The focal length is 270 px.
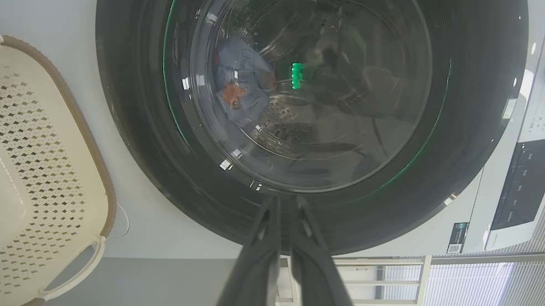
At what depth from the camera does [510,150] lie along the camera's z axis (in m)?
0.357

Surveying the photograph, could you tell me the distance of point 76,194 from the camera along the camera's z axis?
1.459 feet

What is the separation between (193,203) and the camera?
0.382 metres

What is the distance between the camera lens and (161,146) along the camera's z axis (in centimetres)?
35.8

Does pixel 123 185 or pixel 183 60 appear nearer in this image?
pixel 183 60

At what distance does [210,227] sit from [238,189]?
72 mm

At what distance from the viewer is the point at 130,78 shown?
0.332 meters

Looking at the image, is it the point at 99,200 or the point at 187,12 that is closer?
the point at 187,12

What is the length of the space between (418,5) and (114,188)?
0.510 m

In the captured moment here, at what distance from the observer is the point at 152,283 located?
2.430 ft

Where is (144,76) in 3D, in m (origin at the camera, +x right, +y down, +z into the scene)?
(-0.149, -0.089, 0.330)

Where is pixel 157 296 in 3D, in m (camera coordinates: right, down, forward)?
(-0.329, 0.412, 0.752)

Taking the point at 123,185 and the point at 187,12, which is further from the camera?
the point at 123,185

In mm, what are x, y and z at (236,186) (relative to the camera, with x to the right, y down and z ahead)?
(-49, 50, 384)

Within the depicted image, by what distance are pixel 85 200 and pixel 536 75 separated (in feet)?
2.254

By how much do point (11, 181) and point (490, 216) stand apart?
77.3 cm

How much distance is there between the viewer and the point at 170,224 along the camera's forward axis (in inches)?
18.71

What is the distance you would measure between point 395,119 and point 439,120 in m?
0.055

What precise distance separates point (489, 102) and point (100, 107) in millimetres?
509

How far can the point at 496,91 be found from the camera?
281mm

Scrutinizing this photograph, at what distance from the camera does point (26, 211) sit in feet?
1.456

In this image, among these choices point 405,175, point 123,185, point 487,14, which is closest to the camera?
point 487,14

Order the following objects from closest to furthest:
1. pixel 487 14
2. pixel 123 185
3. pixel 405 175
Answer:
pixel 487 14 < pixel 405 175 < pixel 123 185
